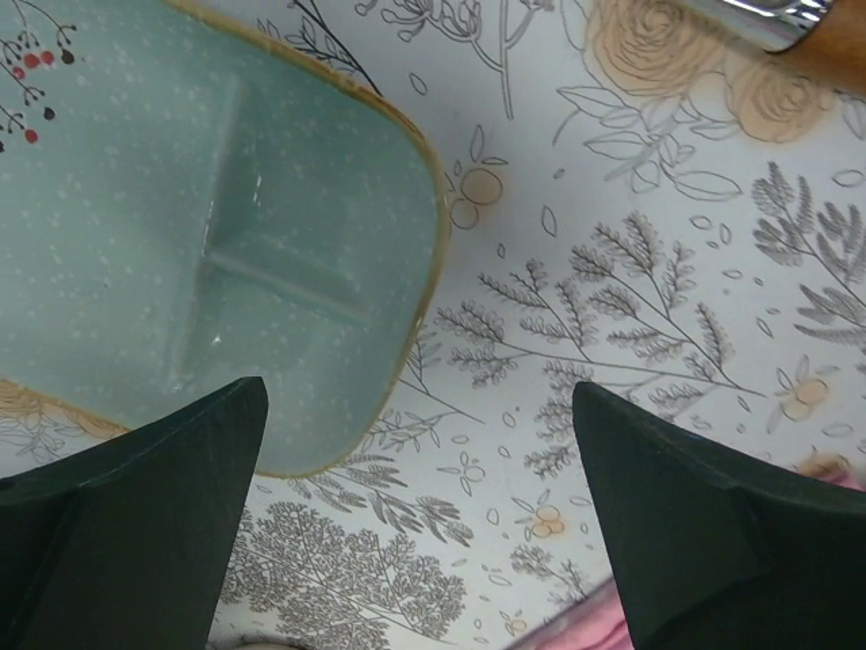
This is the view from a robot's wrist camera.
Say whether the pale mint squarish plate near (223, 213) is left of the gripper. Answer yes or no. yes
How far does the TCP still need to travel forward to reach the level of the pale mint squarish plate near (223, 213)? About 5.1cm along the axis.
